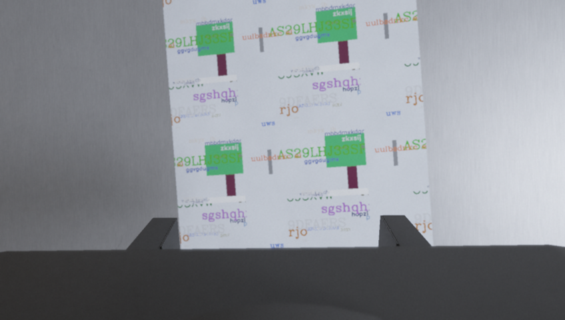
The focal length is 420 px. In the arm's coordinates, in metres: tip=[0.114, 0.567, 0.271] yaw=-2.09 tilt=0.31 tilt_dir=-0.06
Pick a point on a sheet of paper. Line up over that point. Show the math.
Sheet of paper: pixel (296, 121)
Where the gripper would land: (312, 190)
Offset right in the picture ≈ -0.013 m
Offset up in the picture ≈ 0.057 m
Picture right, in the arm's axes = (cos(yaw), sin(yaw)) = (cos(-2.09), sin(-2.09)) = (-0.496, -0.868)
Picture up, in the arm's axes = (-sin(yaw), cos(yaw)) = (0.868, -0.496)
Move = offset right × picture right + offset up × picture up = -0.013 × (-0.496, -0.868) + 0.057 × (0.868, -0.496) = (0.056, -0.017) m
Target = tip + move = (0.114, 0.567) + (0.056, -0.017) = (0.170, 0.550) m
Distance to move = √(0.056² + (-0.017)²) = 0.059 m
Lined up before moving (within 0.02 m)? 0.059 ≥ 0.02, so no
